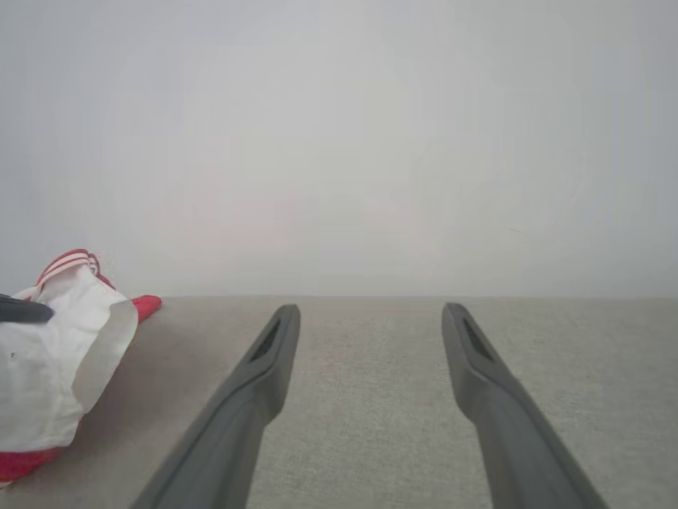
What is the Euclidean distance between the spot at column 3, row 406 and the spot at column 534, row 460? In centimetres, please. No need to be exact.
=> 29 centimetres
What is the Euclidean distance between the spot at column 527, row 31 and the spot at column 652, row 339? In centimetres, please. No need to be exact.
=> 34 centimetres
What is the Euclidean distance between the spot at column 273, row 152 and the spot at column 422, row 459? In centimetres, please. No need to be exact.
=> 44 centimetres
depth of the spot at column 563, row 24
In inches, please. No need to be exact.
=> 14 inches
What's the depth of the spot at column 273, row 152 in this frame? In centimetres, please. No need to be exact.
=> 52 centimetres
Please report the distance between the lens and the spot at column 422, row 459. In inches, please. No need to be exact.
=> 9 inches
